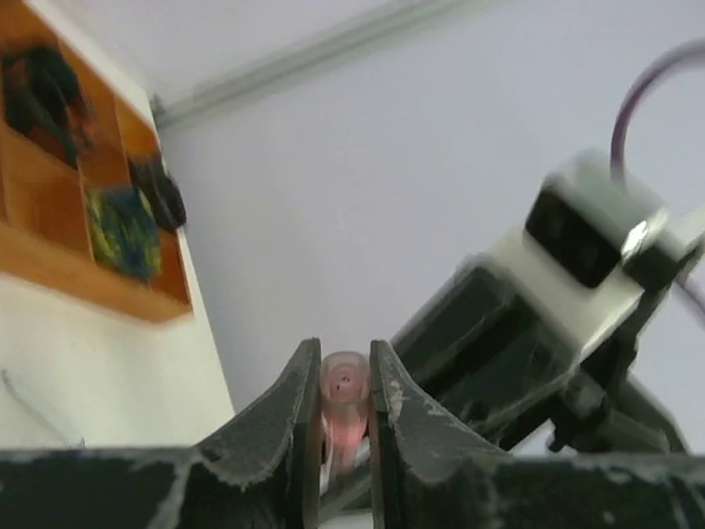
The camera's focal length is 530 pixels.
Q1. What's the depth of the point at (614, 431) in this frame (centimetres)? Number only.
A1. 27.9

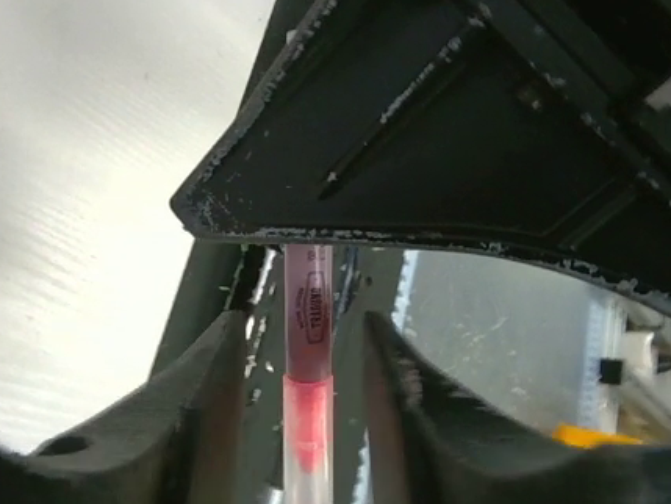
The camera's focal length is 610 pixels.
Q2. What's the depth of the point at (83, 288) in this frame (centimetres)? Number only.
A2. 24.2

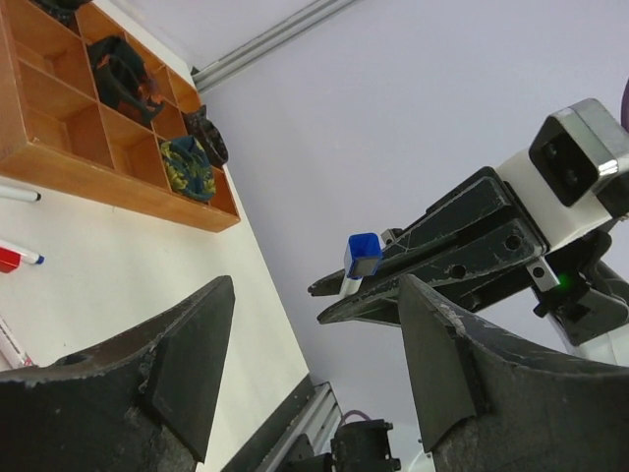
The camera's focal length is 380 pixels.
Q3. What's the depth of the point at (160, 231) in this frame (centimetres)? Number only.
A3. 48.3

